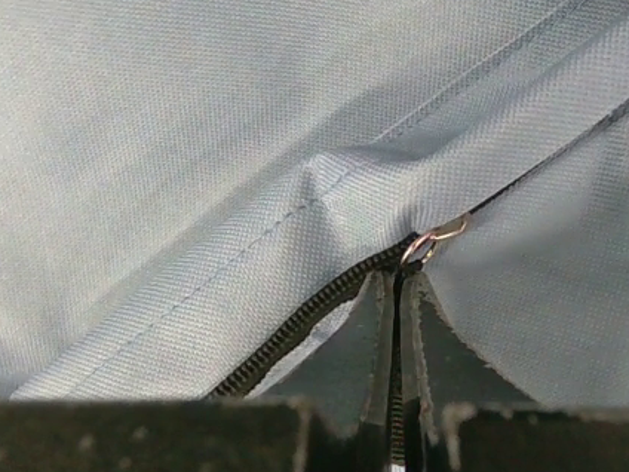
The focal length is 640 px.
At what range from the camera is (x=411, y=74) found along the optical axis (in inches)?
6.25

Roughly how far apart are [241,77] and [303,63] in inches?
0.67

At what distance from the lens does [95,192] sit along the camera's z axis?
18.5cm

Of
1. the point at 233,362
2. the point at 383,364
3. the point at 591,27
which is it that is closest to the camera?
the point at 383,364

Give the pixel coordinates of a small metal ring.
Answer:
(435, 241)

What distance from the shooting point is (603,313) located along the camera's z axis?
158 mm

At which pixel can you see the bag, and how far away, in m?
(76, 76), 0.179 m

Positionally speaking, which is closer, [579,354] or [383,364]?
[383,364]

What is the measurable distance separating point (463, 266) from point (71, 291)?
10.9cm

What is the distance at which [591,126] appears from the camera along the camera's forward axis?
0.14 metres

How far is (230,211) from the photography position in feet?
0.57

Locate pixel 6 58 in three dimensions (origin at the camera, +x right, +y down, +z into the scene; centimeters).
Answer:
(-8.1, -4.8, 18.2)

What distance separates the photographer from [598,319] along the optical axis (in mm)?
159

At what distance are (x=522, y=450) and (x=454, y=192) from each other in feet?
0.39

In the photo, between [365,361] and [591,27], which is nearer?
[365,361]

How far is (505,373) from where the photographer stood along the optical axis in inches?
6.36

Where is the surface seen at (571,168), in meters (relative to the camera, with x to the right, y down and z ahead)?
(0.063, -0.016, 0.150)

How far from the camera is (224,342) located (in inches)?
6.55

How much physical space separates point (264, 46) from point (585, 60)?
0.08m
